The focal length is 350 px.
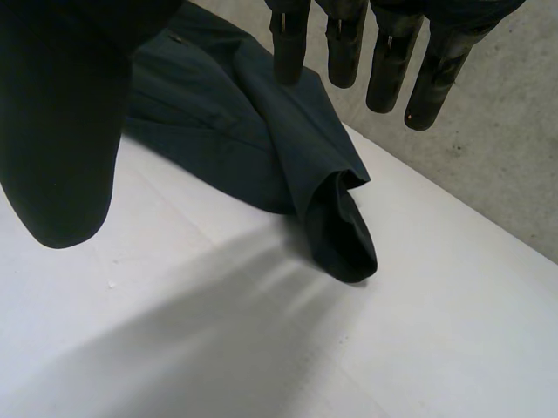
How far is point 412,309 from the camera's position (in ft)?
1.080

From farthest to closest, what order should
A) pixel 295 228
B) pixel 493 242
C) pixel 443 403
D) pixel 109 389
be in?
1. pixel 493 242
2. pixel 295 228
3. pixel 443 403
4. pixel 109 389

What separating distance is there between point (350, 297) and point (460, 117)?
18.43 inches

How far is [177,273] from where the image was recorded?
0.268 m

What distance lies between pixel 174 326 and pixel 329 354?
11.6cm

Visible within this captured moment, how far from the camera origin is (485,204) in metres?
0.622

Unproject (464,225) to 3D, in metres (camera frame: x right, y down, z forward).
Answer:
(0.301, 0.032, 0.546)

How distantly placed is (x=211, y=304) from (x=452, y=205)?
19.84 inches

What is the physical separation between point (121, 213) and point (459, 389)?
1.032ft

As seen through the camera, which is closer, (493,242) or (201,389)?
(201,389)

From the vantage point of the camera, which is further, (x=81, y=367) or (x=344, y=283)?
(x=344, y=283)

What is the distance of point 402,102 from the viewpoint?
0.663 metres

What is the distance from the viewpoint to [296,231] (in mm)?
367

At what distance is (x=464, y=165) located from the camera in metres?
0.628

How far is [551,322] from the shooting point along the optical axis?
1.321 ft

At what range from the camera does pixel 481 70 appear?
0.582 metres

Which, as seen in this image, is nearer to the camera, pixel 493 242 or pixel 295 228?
pixel 295 228

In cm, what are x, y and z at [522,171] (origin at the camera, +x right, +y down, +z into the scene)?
(42.0, -6.0, 57.9)

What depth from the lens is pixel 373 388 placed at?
249mm

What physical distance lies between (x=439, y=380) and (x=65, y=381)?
26.5 cm

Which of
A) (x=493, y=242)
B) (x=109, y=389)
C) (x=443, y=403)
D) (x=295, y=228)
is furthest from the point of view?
(x=493, y=242)

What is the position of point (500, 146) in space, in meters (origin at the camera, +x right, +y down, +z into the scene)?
(0.388, -0.103, 0.590)

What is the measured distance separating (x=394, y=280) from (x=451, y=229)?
21.5 centimetres
